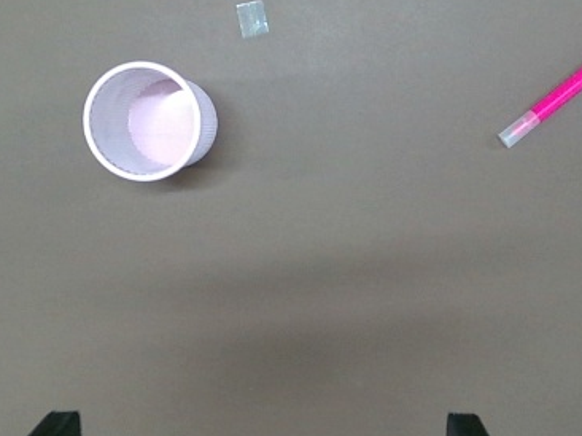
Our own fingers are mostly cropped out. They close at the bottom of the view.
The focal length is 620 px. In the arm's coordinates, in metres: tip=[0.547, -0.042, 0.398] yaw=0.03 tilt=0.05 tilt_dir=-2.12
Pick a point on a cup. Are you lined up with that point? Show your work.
Cup: at (148, 123)
Where the gripper would land: (307, 201)
Gap right in the picture ≈ -0.143 m
Gap up in the picture ≈ 0.073 m
Picture right, in the arm's axes = (cos(yaw), sin(yaw)) = (cos(0.03), sin(0.03)) = (1.000, 0.030)
Picture up, in the arm's axes = (-sin(yaw), cos(yaw)) = (-0.030, 1.000)
Move = gap right × picture right + gap up × picture up = -0.143 × (1.000, 0.030) + 0.073 × (-0.030, 1.000) = (-0.145, 0.069) m
New position = tip + move = (0.547, -0.042) + (-0.145, 0.069) = (0.402, 0.027) m
Distance to move = √((-0.145)² + 0.069²) = 0.161 m
Lined up (within 0.02 m)? 0.161 ≥ 0.02, so no
